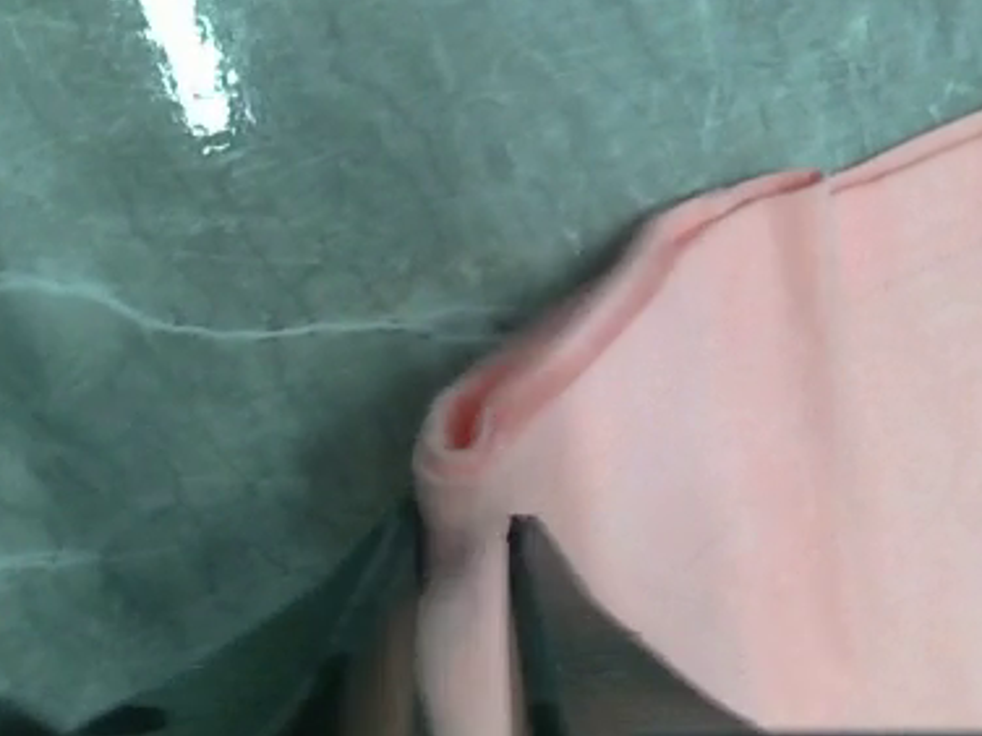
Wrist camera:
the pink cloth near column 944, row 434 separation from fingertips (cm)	15
